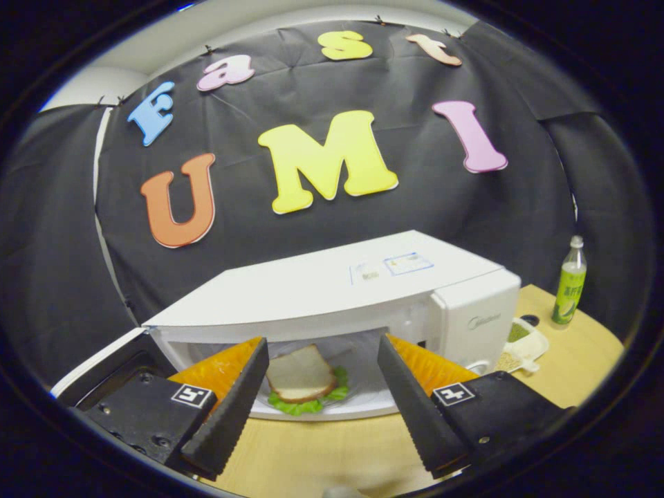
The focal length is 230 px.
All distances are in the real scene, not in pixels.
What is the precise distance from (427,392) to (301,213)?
0.56 meters

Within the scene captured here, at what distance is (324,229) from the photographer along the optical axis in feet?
1.94

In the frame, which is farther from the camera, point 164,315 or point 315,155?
point 315,155

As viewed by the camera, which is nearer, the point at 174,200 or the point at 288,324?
the point at 288,324

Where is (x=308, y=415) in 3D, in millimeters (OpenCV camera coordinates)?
(-28, 279, 238)

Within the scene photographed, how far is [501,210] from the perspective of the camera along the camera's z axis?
0.54m

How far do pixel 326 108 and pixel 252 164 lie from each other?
0.30 metres

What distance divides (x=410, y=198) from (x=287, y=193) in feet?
1.11

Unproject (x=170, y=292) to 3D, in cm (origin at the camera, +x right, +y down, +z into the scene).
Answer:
(-57.7, 17.4, 62.5)

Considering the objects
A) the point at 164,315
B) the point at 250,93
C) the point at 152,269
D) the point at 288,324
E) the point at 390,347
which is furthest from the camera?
the point at 152,269

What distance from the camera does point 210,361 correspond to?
0.320 feet

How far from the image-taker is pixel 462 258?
0.24 meters

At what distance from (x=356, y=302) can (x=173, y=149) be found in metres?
0.80

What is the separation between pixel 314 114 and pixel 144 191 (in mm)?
673

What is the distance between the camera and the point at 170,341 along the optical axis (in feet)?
0.62

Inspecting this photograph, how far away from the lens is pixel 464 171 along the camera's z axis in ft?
1.75

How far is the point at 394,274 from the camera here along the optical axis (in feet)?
0.77

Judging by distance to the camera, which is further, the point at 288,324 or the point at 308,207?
the point at 308,207

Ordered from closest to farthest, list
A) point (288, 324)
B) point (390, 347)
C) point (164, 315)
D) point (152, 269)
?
point (390, 347) < point (288, 324) < point (164, 315) < point (152, 269)

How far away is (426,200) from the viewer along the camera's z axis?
56.1cm

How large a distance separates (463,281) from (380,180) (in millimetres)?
462

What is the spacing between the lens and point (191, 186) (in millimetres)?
568

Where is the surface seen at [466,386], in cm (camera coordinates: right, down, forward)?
(6.0, 6.6, 6.5)
